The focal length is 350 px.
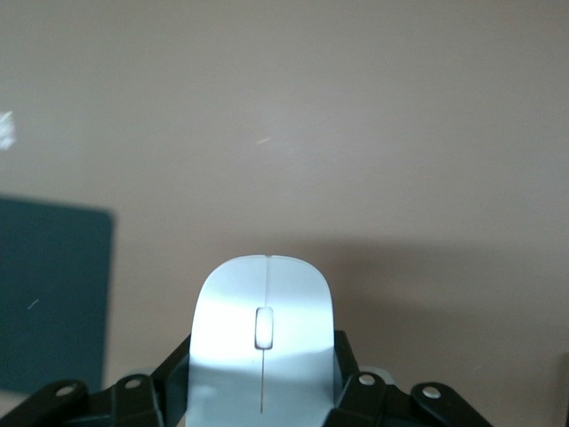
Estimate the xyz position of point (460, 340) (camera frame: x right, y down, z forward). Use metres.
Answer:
(0.152, 0.107, 0.299)

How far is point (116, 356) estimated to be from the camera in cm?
34.3

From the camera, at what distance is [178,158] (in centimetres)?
31.7

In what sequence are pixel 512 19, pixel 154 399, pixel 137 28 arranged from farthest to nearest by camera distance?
pixel 137 28 → pixel 512 19 → pixel 154 399

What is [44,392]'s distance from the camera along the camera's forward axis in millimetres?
106

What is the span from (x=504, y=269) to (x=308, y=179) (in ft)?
0.60

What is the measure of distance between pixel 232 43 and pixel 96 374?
34.8cm

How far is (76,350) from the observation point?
34.6cm

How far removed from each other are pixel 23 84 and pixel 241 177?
23.2cm

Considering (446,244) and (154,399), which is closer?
(154,399)

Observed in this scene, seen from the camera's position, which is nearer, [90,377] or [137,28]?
[137,28]

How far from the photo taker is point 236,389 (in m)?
0.13

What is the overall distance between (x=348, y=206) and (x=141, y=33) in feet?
0.80

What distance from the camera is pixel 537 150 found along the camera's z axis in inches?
10.96

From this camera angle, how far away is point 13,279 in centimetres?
34.8

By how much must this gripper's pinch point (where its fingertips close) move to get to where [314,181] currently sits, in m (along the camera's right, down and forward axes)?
(0.034, -0.093, 0.139)

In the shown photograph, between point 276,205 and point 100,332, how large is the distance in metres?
0.22

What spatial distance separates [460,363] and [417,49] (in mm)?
271

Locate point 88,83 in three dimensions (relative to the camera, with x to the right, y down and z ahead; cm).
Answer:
(-18.7, -12.6, 32.1)

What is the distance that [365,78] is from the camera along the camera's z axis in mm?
290

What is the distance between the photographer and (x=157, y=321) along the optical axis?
1.095 ft

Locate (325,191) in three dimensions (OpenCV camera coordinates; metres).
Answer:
(0.034, -0.023, 0.303)

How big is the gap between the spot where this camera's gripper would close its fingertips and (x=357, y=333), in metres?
0.17

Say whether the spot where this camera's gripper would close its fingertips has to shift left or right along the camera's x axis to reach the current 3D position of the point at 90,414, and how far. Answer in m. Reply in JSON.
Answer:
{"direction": "left", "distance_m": 0.049}

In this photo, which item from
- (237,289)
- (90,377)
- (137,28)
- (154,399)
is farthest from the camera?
(90,377)

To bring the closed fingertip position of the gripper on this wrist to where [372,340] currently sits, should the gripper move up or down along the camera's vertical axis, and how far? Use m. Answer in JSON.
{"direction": "down", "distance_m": 0.048}

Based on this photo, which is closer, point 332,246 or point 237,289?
point 237,289
